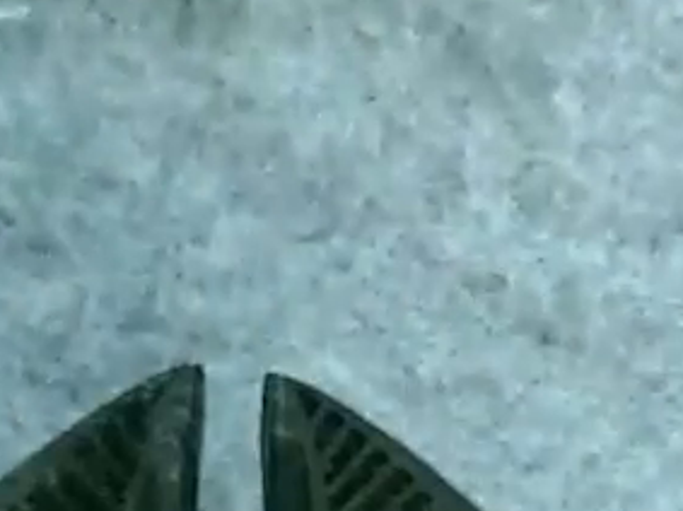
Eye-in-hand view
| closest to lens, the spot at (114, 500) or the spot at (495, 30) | the spot at (114, 500) |
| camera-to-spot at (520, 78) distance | 13 cm |
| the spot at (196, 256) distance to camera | 13 cm |
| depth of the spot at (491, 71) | 13 cm |
